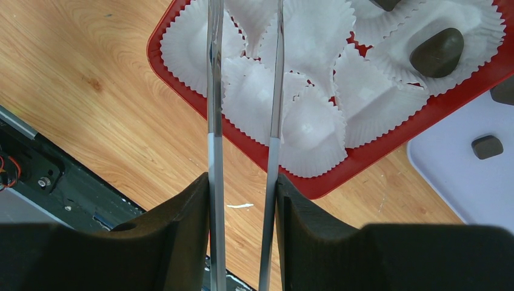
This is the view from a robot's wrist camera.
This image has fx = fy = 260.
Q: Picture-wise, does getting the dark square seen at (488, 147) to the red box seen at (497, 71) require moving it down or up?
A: up
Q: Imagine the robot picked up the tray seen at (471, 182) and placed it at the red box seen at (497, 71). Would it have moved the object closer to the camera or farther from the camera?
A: closer
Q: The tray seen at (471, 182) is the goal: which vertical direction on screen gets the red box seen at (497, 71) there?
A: down
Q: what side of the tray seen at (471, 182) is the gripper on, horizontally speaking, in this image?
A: left
